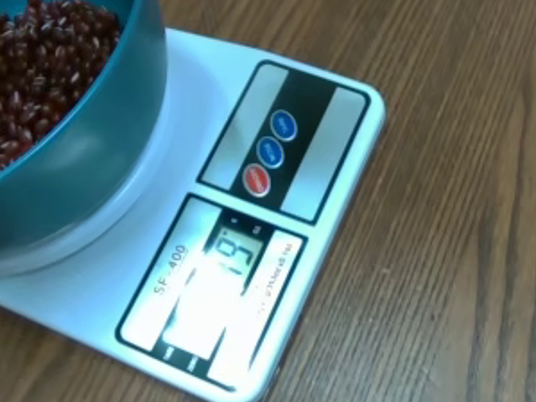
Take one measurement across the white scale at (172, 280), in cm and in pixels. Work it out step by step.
Actual size ≈ 15.0 cm
Edges: (89, 344), (228, 43)
Size in the image = √((228 − 89)² + (344 − 43)²) = 332 px
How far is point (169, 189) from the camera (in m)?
0.251
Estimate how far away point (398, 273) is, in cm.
24.1
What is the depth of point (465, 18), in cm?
28.6
